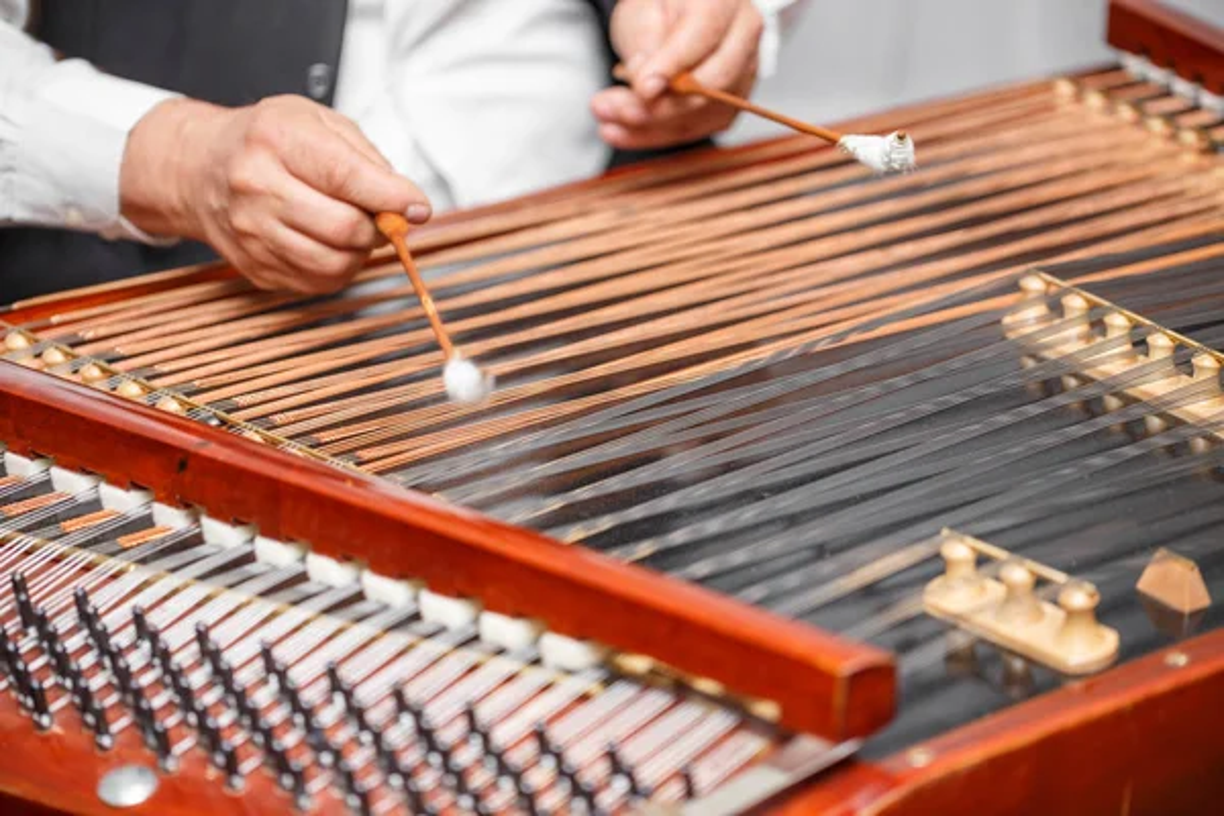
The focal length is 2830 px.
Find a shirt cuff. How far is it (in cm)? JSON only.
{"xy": [80, 149], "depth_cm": 176.8}
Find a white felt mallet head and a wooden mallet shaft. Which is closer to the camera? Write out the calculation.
White felt mallet head: at (882, 151), depth ≈ 153.5 cm
Wooden mallet shaft: at (739, 103), depth ≈ 174.8 cm
Comparison: 153.5 < 174.8
Closer: white felt mallet head
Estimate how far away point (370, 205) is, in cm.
156.6
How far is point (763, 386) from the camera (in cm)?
149.0
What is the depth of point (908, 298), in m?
1.58
